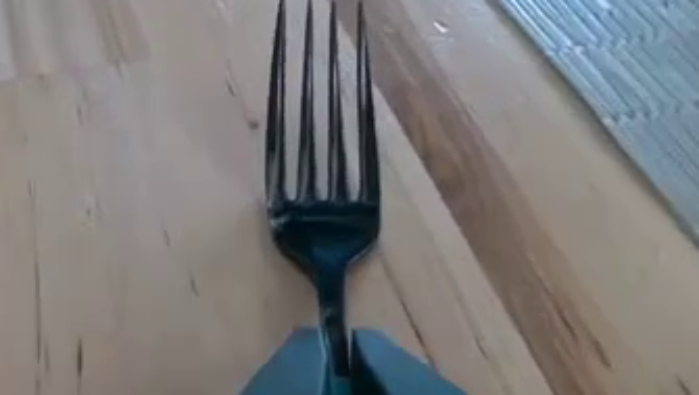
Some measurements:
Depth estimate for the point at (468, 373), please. 0.107 m from the camera.
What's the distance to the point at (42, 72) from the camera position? Close to 0.150 m.
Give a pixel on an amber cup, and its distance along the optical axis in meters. I don't see the amber cup anywhere in the frame.
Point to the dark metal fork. (326, 233)
